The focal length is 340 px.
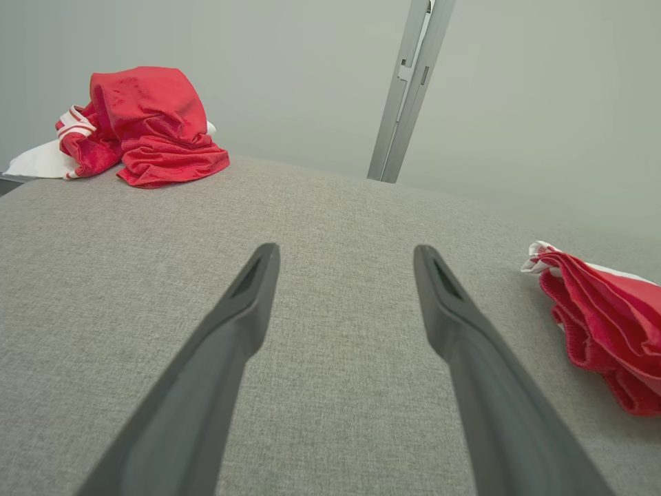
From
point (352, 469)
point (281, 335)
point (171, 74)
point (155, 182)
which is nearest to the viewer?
point (352, 469)

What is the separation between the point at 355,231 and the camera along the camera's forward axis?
1.110ft

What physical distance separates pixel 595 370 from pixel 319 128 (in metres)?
0.653

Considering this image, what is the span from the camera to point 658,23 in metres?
0.585

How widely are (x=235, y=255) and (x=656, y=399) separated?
31.4cm

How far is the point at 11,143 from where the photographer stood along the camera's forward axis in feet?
2.548

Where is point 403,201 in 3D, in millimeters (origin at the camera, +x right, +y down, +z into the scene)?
(92, -59, 422)

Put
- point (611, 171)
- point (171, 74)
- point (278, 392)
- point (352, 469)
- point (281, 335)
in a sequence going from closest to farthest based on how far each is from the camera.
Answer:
point (352, 469) → point (278, 392) → point (281, 335) → point (171, 74) → point (611, 171)

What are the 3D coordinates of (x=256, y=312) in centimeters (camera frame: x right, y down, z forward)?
(-1.8, 1.6, 8.4)

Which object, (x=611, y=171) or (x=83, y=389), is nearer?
(x=83, y=389)

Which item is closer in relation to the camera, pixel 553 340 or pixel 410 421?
pixel 410 421

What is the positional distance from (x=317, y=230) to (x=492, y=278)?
17.1cm

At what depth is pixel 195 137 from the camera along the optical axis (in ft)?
1.226

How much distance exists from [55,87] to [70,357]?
795 mm

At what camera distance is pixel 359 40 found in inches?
24.98

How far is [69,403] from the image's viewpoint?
17.3cm

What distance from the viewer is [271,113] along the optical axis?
2.362ft

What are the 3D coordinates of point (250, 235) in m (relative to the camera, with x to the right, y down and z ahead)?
(-0.071, -0.011, 0.301)

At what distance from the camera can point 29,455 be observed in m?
0.153

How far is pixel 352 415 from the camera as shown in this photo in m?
0.194

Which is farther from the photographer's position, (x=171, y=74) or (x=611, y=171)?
(x=611, y=171)

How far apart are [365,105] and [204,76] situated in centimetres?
33.9

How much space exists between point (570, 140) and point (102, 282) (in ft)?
2.908
